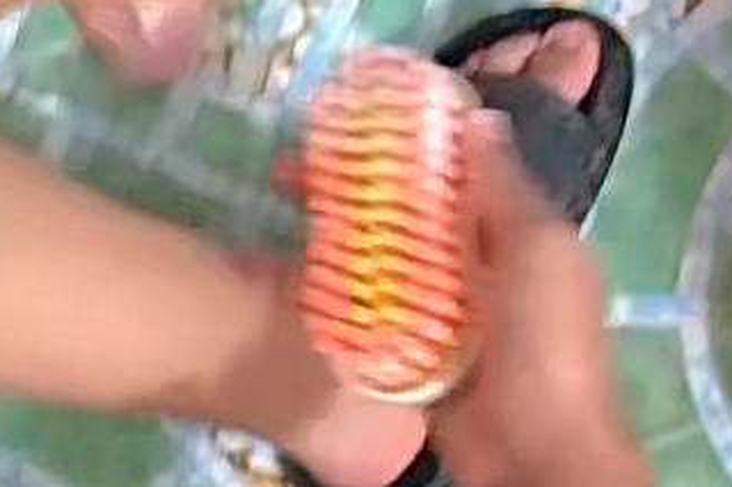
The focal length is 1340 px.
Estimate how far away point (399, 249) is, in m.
0.433
